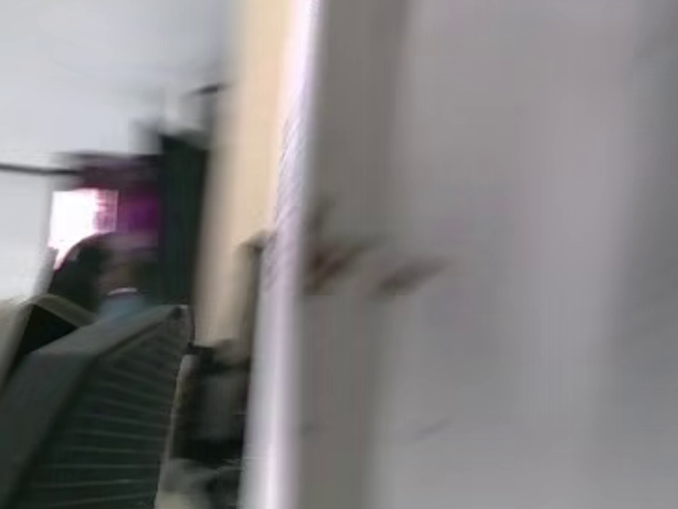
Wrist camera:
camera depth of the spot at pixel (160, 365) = 9cm.
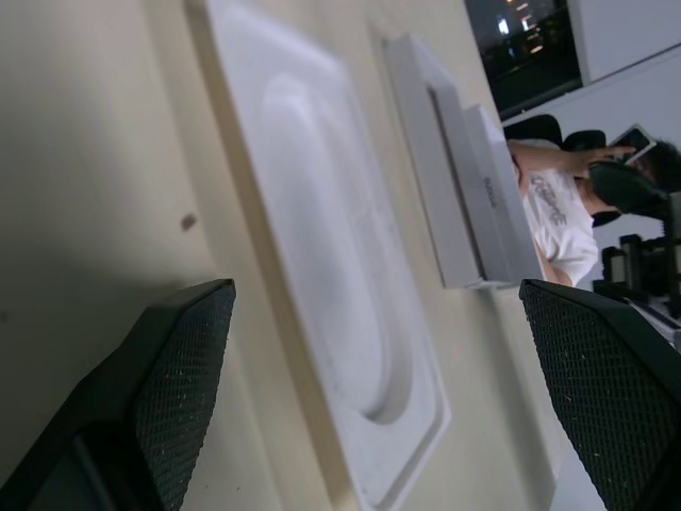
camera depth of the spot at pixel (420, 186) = 30cm.
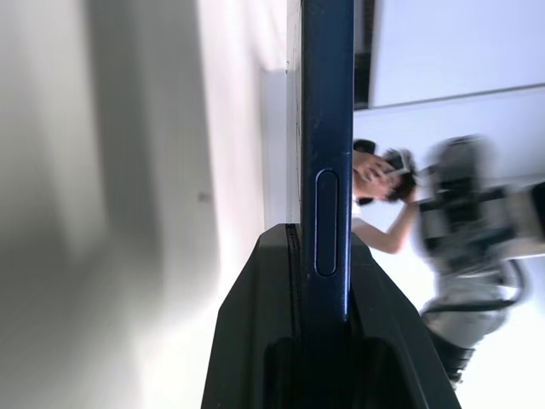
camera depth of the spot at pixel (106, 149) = 10cm.
